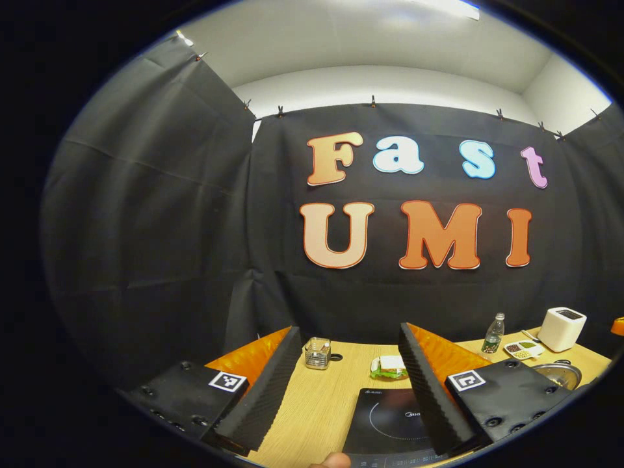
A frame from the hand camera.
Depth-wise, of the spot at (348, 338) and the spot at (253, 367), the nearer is the spot at (253, 367).
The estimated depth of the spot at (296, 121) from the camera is 0.967 m.
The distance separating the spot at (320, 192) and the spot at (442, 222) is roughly 0.540 m.
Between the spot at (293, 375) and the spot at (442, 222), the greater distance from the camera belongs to the spot at (442, 222).
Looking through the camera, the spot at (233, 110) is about 0.756 m away.
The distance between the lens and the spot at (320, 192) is 0.891 m.
